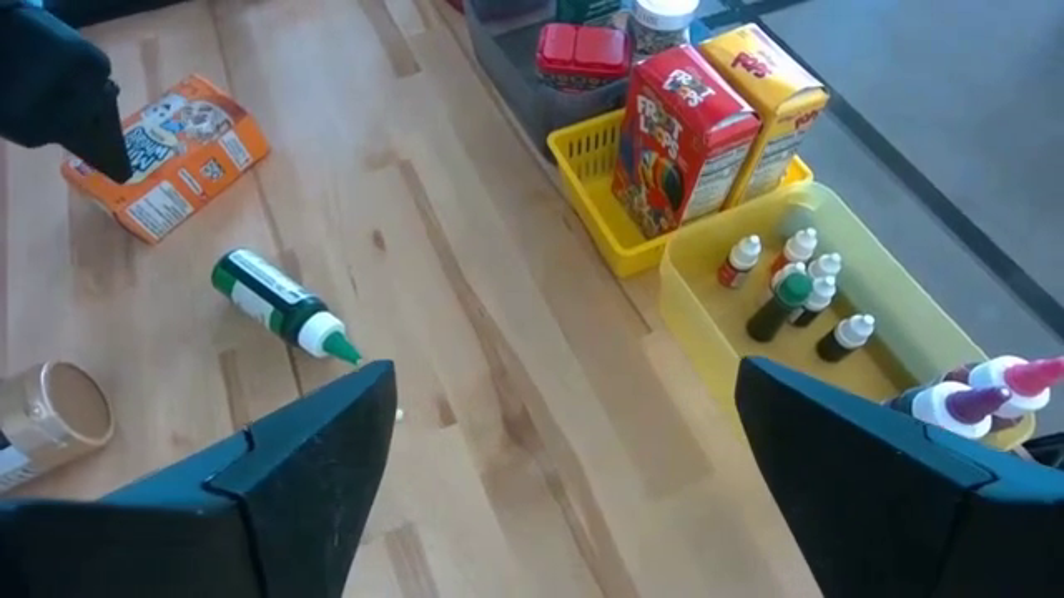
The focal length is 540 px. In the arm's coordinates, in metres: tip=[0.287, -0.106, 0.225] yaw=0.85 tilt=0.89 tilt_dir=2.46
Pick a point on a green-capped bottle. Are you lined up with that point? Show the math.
Green-capped bottle: pixel (271, 298)
Spot straight below the gripper: (564, 533)
Gap right in the image ≈ -0.184 m
Gap up in the image ≈ 0.132 m
Image right, in the arm's axes = (cos(yaw), sin(yaw)) = (cos(0.85), sin(0.85)) = (0.660, 0.751)
Image up, in the arm's axes = (-sin(yaw), cos(yaw)) = (-0.751, 0.660)
Move = gap right × image right + gap up × image up = -0.184 × (0.660, 0.751) + 0.132 × (-0.751, 0.660) = (-0.221, -0.051) m
New position = tip + move = (0.287, -0.106) + (-0.221, -0.051) = (0.066, -0.157) m
Length of the move = √((-0.221)² + (-0.051)²) = 0.227 m
Lined up (within 0.02 m)? 0.227 ≥ 0.02, so no
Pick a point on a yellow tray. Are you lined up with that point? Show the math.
Yellow tray: pixel (582, 143)
Spot straight below the gripper: (564, 533)
Gap right in the image ≈ 0.019 m
Gap up in the image ≈ 0.257 m
Image right, in the arm's axes = (cos(yaw), sin(yaw)) = (cos(0.85), sin(0.85)) = (0.660, 0.751)
Image up, in the arm's axes = (-sin(yaw), cos(yaw)) = (-0.751, 0.660)
Move = gap right × image right + gap up × image up = 0.019 × (0.660, 0.751) + 0.257 × (-0.751, 0.660) = (-0.180, 0.184) m
New position = tip + move = (0.287, -0.106) + (-0.180, 0.184) = (0.107, 0.078) m
Length of the move = √((-0.180)² + 0.184²) = 0.257 m
Lined up (within 0.02 m)? 0.257 ≥ 0.02, so no
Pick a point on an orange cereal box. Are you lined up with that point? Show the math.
Orange cereal box: pixel (193, 135)
Spot straight below the gripper: (564, 533)
Gap right in the image ≈ -0.270 m
Gap up in the image ≈ 0.265 m
Image right, in the arm's axes = (cos(yaw), sin(yaw)) = (cos(0.85), sin(0.85)) = (0.660, 0.751)
Image up, in the arm's axes = (-sin(yaw), cos(yaw)) = (-0.751, 0.660)
Move = gap right × image right + gap up × image up = -0.270 × (0.660, 0.751) + 0.265 × (-0.751, 0.660) = (-0.377, -0.028) m
New position = tip + move = (0.287, -0.106) + (-0.377, -0.028) = (-0.090, -0.134) m
Length of the move = √((-0.377)² + (-0.028)²) = 0.378 m
Lined up (within 0.02 m)? 0.378 ≥ 0.02, so no
